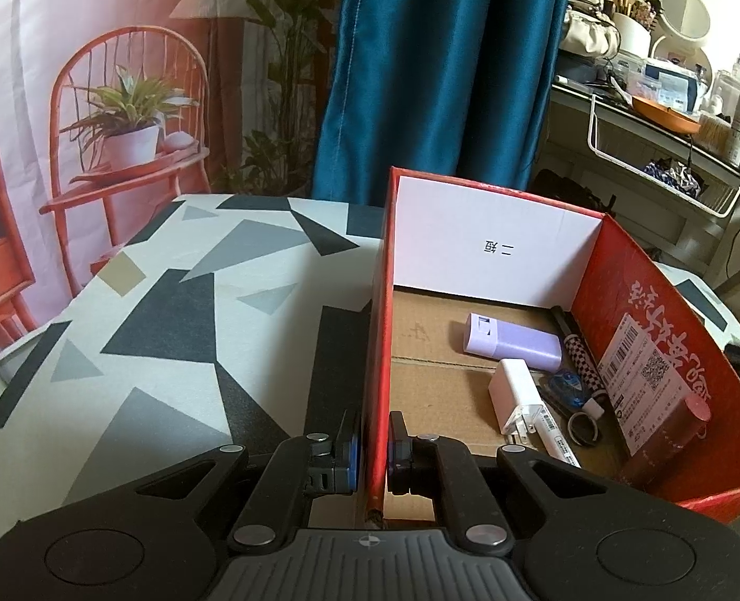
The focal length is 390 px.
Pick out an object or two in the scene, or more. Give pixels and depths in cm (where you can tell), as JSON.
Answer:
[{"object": "lilac case", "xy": [512, 337], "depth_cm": 33.0}, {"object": "checkered pen", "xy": [581, 352], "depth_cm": 33.9}, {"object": "white charger", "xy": [512, 394], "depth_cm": 26.3}, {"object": "red cardboard box", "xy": [378, 308]}, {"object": "white marker", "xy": [554, 434], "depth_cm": 22.9}, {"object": "dark red tube", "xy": [665, 437]}]

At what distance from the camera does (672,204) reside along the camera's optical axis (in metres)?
0.99

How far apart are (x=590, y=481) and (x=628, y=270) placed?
30.9 centimetres

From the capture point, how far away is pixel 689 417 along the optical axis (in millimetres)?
158

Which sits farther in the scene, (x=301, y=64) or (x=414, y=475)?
(x=301, y=64)

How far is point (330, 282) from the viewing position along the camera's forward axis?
41.6cm

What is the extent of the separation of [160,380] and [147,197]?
2.484 feet

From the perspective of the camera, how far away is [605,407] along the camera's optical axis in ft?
0.97

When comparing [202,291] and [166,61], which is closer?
[202,291]

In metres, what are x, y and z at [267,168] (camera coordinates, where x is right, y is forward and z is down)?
(-0.312, 1.127, -0.407)

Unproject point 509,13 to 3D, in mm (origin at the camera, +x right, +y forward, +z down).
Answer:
(208, 451, -439)

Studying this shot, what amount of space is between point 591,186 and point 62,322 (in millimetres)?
1421

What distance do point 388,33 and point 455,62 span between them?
0.10m

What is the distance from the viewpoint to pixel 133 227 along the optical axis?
850 millimetres

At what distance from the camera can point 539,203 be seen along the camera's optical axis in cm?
35.0

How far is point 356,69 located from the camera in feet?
1.54

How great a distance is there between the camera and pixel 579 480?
0.07 m

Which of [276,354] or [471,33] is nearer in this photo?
[276,354]
